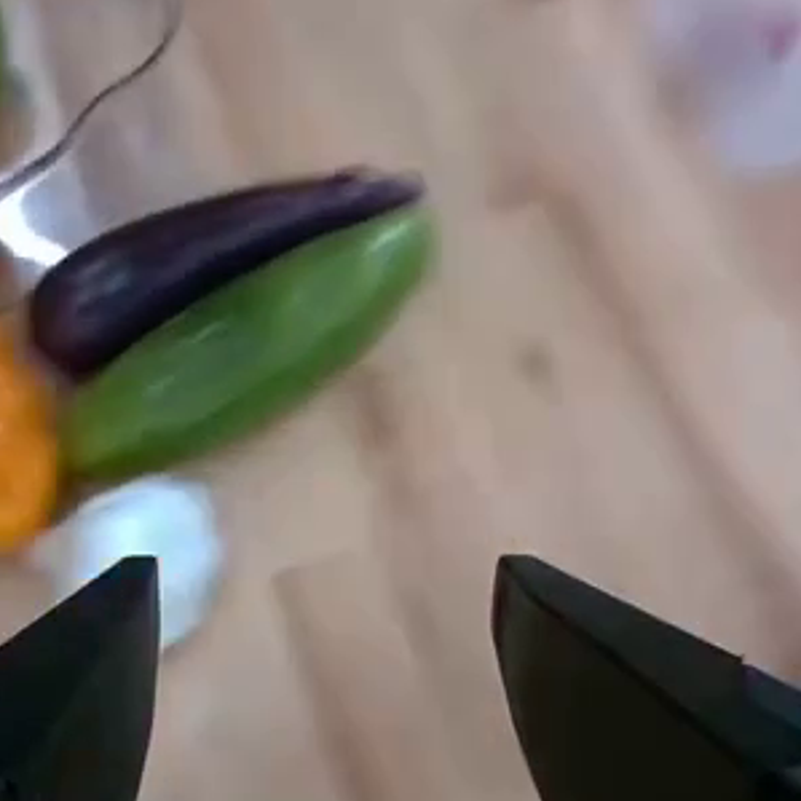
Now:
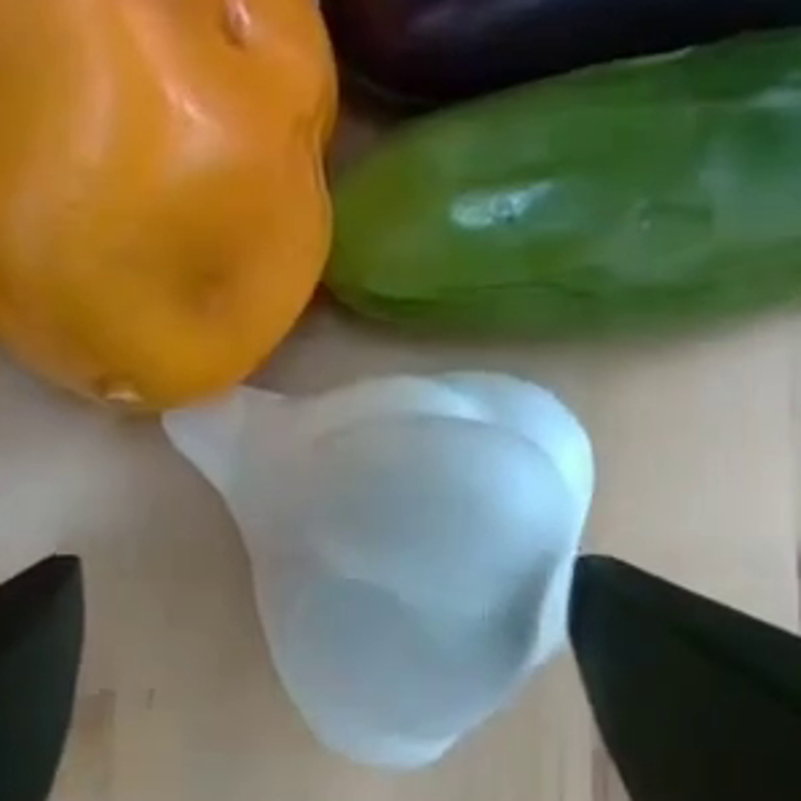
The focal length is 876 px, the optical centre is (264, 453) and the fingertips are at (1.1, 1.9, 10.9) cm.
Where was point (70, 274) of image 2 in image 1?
out of view
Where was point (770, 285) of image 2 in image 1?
[292, 389]
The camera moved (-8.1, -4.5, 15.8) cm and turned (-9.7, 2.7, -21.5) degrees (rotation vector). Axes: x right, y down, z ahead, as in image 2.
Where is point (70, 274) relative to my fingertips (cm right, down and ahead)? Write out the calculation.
Same point in image 1: out of view, so can't triangulate
Depth ~ 10.9 cm
Right of the camera = (x - centre x) * depth / focal length = (70 - 264) * 10.9 / 876 = -2.4 cm
Down from the camera = (y - centre y) * depth / focal length = (274 - 453) * 10.9 / 876 = -2.2 cm
Offset = (right, down, depth) - fingertips = (-2.4, -2.2, 10.9) - (1.1, 1.9, 10.9) = (-3.5, -4.1, 0.0) cm
Between the fingers? no
